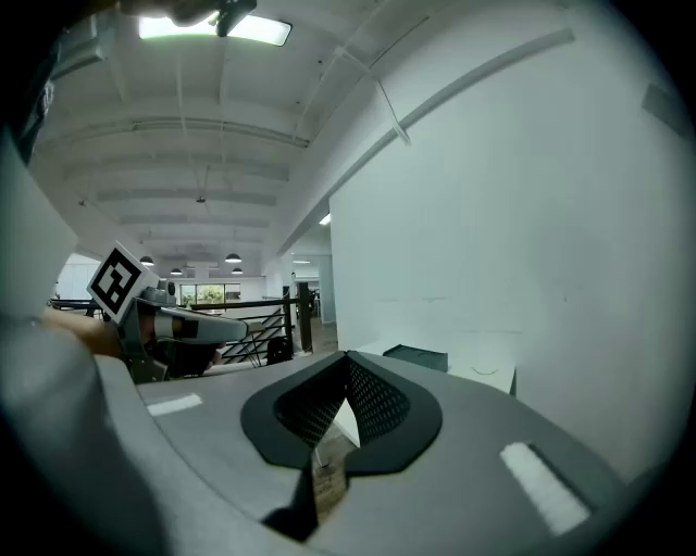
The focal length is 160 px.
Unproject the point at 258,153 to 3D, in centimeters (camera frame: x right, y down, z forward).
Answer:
(-164.6, -218.2, 235.6)

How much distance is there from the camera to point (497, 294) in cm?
51.2

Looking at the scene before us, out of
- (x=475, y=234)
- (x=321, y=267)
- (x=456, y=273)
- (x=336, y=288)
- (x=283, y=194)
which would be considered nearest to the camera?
(x=475, y=234)

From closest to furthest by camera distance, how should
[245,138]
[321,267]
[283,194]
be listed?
[245,138] < [283,194] < [321,267]

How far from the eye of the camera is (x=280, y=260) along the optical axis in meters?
3.929

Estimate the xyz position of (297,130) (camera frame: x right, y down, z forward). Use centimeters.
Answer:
(-72.7, -201.0, 181.5)

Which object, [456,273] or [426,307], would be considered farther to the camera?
[426,307]

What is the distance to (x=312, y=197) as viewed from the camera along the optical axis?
1870 millimetres

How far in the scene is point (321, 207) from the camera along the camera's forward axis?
1854 millimetres

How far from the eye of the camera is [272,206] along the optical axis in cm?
400.9

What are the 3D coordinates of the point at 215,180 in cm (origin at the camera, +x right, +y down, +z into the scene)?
(-285.7, -200.0, 266.3)

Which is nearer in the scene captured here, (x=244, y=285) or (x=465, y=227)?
(x=465, y=227)

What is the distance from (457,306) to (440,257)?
238mm

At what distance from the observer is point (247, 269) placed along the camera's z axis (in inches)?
184.20

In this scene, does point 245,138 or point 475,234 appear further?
point 245,138

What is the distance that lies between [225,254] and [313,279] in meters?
2.973

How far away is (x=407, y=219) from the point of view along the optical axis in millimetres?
870

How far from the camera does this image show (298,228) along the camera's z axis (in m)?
2.445

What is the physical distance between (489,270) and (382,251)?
2.045ft

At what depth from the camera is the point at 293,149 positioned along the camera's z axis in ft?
7.825

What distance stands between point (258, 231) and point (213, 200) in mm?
1754

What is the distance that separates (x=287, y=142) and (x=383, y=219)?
2.207 metres

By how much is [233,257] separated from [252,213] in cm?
143.4
